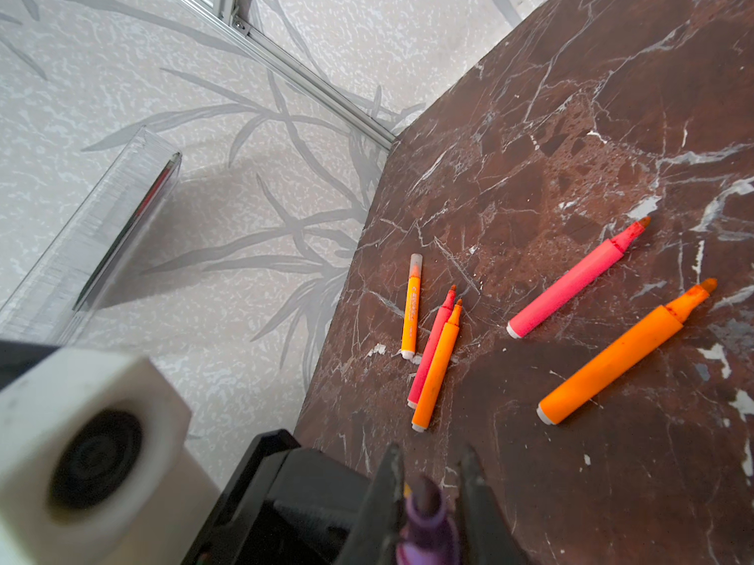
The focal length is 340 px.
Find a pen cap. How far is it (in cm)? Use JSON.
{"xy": [416, 258], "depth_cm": 45.3}
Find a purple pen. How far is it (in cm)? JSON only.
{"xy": [429, 545], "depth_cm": 6.1}
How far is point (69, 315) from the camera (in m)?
0.432
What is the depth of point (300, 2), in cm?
61.0
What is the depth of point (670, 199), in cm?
22.2
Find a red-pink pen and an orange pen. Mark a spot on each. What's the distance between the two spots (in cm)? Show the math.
Red-pink pen: at (610, 252), depth ≈ 22.9 cm
Orange pen: at (660, 325), depth ≈ 18.7 cm
Gap across the image ≈ 4.0 cm
Depth gap = 22.9 - 18.7 = 4.2 cm
Straight-line distance = √(gap across the image² + depth gap²) = √(4.0² + 4.2²) = 5.8 cm
